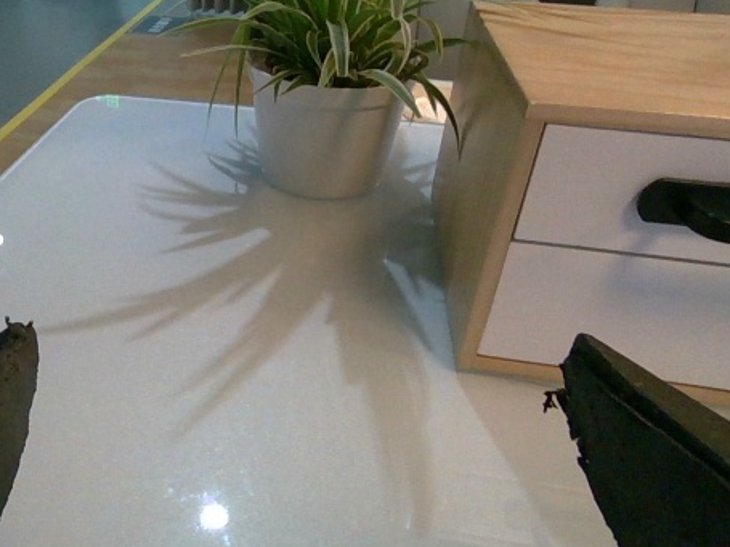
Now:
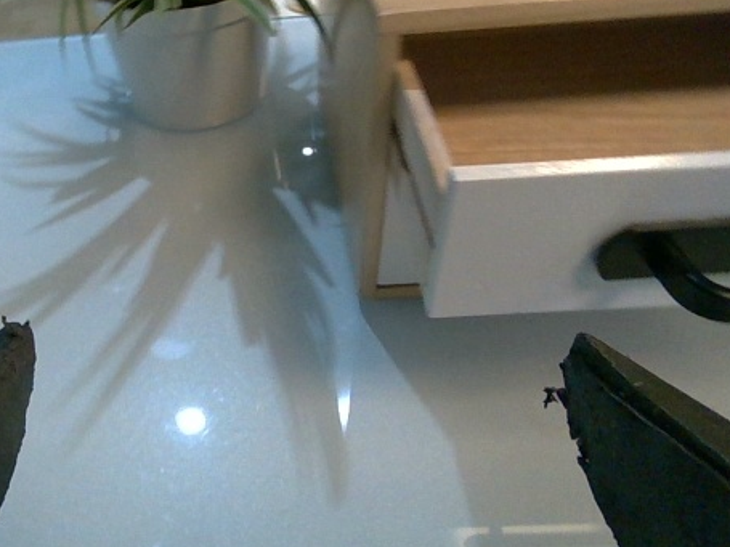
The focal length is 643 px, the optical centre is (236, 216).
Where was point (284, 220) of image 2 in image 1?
[390, 287]
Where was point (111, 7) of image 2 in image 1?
[270, 77]
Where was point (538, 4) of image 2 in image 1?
[671, 116]
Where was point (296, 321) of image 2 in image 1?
[394, 373]
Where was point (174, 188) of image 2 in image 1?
[291, 242]
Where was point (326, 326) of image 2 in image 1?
[422, 383]
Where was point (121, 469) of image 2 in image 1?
[222, 462]
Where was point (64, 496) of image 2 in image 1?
[169, 473]
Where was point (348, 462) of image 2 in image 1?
[433, 503]
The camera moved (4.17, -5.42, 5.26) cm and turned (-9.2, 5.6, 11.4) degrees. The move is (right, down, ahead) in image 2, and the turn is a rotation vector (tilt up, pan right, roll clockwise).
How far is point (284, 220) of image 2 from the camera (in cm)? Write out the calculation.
In image 1: (390, 287)
Lens distortion: small
Without the rotation = (390, 287) rotated by (9.2, -5.6, -11.4) degrees = (326, 159)
Disparity in y = 159 - 220 = -61 px
Pixels from centre = 159 - 216 = -57 px
Depth = (focal length * move down - pixels from centre * move ahead) / disparity = (643 * (-5.42) - (-57) * 5.26) / (-61) = (-3485.06 - (-299.82)) / (-61) = -3185.24 / (-61) = 52.2 cm
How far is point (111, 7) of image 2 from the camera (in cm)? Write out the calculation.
In image 1: (270, 77)
Lens distortion: small
Without the rotation = (270, 77) rotated by (9.2, -5.6, -11.4) degrees = (167, -34)
Disparity in x = 167 - 111 = 56 px
Pixels from centre = 167 - 236 = -69 px
Depth = (focal length * move right - pixels from centre * move ahead) / disparity = (643 * 4.17 - (-69) * 5.26) / 56 = (2681.31 - (-362.94)) / 56 = 3044.25 / 56 = 54.4 cm
